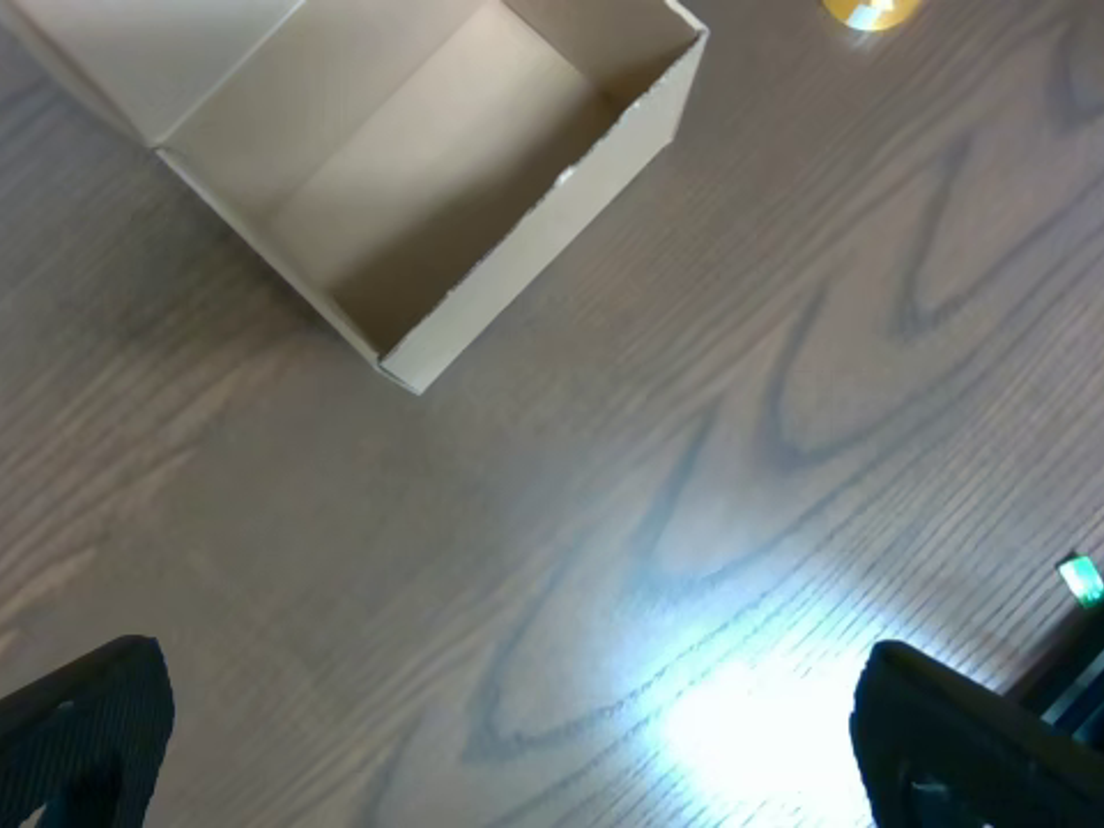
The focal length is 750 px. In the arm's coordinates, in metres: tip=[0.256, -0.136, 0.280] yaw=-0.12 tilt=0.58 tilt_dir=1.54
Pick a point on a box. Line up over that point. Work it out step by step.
Box: pixel (410, 136)
Where the gripper would land: (532, 547)
Offset right in the image ~ -0.068 m
Offset up in the image ~ 0.220 m
Image right, in the arm's axes = (cos(yaw), sin(yaw)) = (cos(-0.12), sin(-0.12)) = (0.993, -0.120)
Image up, in the arm's axes = (-sin(yaw), cos(yaw)) = (0.120, 0.993)
Move = offset right * image right + offset up * image up = -0.068 * (0.993, -0.120) + 0.220 * (0.120, 0.993) = (-0.041, 0.227) m
New position = tip + move = (0.256, -0.136) + (-0.041, 0.227) = (0.215, 0.091) m
Length of the move = sqrt((-0.041)**2 + 0.227**2) = 0.231 m
Lined up already (within 0.02 m)? 0.231 >= 0.02, so no
